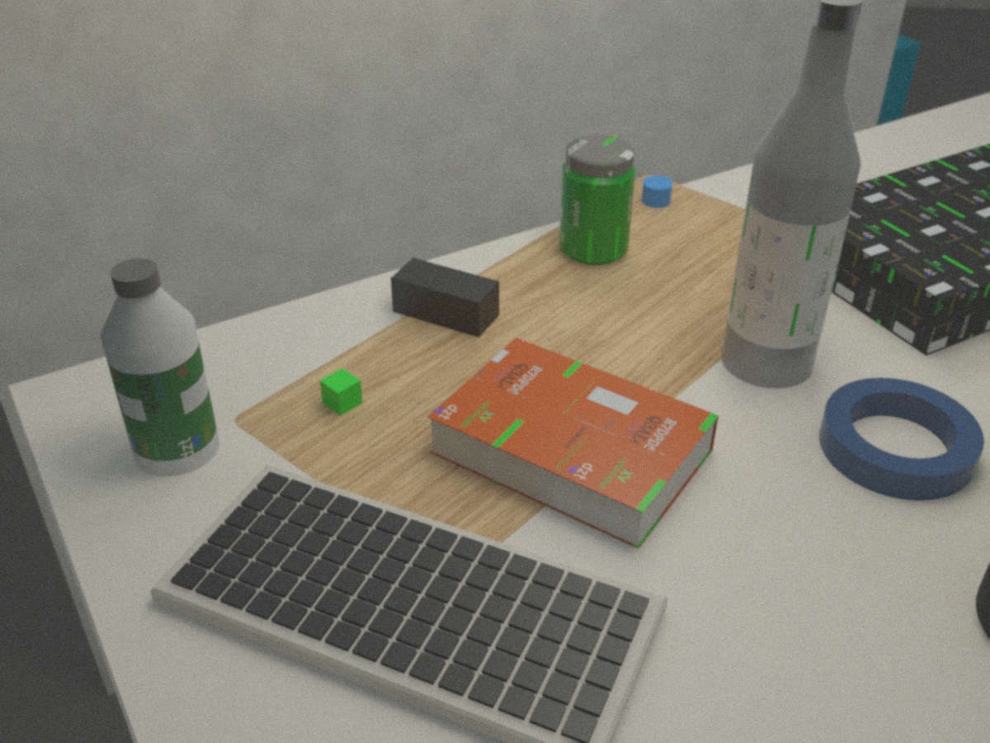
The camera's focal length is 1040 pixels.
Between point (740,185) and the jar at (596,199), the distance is 26cm.
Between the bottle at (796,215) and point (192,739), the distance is 53cm.
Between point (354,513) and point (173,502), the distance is 14cm.
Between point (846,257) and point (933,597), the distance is 36cm.
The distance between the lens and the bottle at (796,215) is 75cm.
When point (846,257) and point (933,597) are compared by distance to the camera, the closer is point (933,597).
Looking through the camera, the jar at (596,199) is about 95cm away.
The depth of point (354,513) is 71cm.
